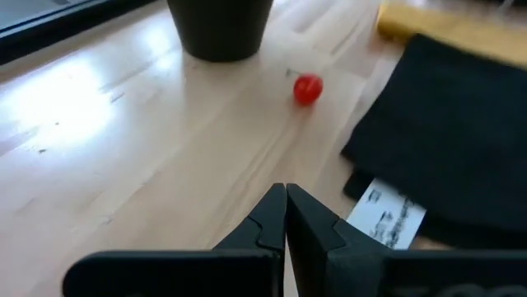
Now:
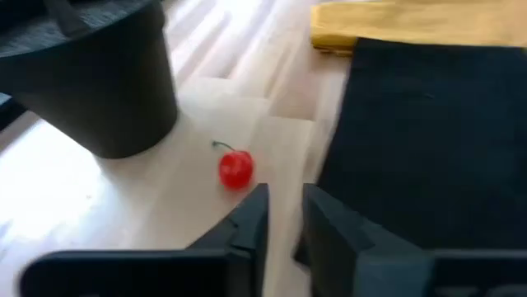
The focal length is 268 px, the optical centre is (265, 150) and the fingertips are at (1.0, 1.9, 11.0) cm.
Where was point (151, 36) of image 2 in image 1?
out of view
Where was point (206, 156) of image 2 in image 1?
[277, 82]
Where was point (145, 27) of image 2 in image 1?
out of view
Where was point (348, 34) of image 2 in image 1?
[410, 28]
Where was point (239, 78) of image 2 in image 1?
[311, 36]
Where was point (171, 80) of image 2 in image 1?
[268, 15]
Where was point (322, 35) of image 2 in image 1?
[388, 23]
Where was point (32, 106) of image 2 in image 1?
out of view
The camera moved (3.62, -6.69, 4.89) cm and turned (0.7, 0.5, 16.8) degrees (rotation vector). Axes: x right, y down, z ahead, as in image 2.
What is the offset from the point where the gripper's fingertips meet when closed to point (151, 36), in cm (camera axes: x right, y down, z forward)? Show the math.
Same point in image 1: out of view, so can't triangulate
Depth by eye ≈ 15.8 cm
Right of the camera = (x - centre x) × depth / focal length = (151 - 265) × 15.8 / 268 = -6.7 cm
Down from the camera = (y - centre y) × depth / focal length = (36 - 150) × 15.8 / 268 = -6.7 cm
Offset = (right, down, depth) - fingertips = (-6.7, -6.7, 15.8) - (1.0, 1.9, 11.0) = (-7.7, -8.6, 4.8) cm
Between the fingers? no
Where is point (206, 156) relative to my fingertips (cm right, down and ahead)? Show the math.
Same point in image 1: (277, 82)
Lens distortion: small
With the camera's turn undone = (277, 82) rotated by (-0.7, -0.5, -16.8) degrees = (255, 85)
Parallax in y = 85 - 156 = -71 px
Pixels from centre = 85 - 150 = -65 px
Depth = (focal length × move down - pixels from centre × move ahead) / parallax = (268 × (-6.69) - (-65) × 4.89) / (-71) = (-1792.92 - (-317.85)) / (-71) = -1475.07 / (-71) = 20.8 cm
Right of the camera = (x - centre x) × depth / focal length = (206 - 265) × 20.8 / 268 = -4.6 cm
Down from the camera = (y - centre y) × depth / focal length = (156 - 150) × 20.8 / 268 = 0.5 cm
Offset = (right, down, depth) - fingertips = (-4.6, 0.5, 20.8) - (1.0, 1.9, 11.0) = (-5.6, -1.4, 9.8) cm
Between the fingers? no
